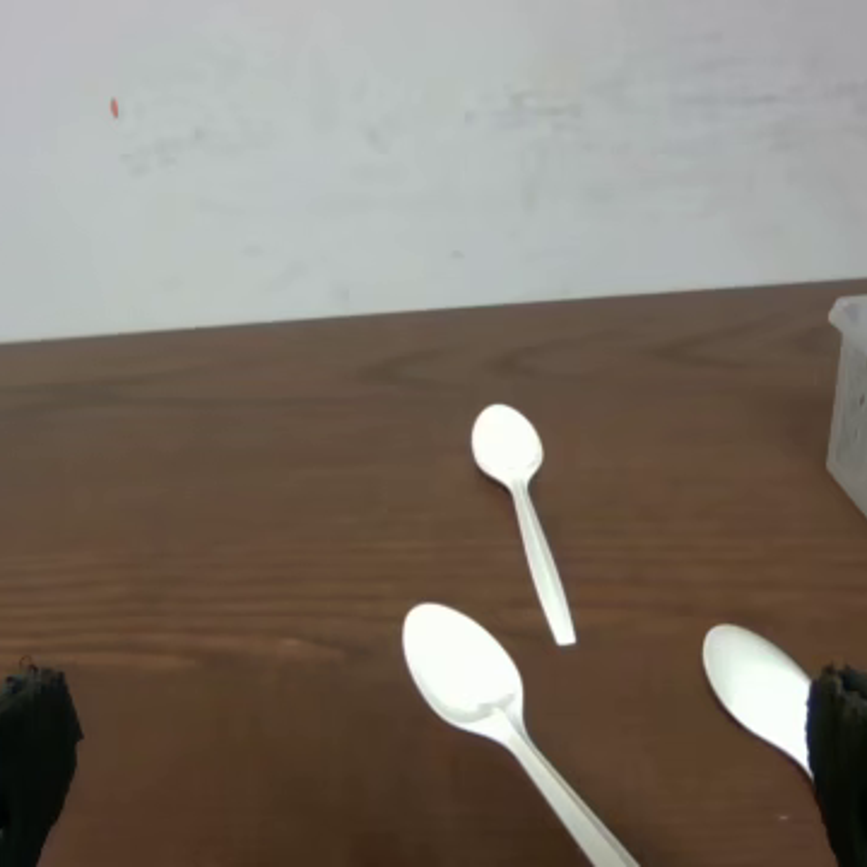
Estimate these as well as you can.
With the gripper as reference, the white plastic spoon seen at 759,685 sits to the right.
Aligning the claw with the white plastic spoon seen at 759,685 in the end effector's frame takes 12.2 cm right and 13.7 cm down.
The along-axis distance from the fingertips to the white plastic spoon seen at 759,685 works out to 14.7 cm.
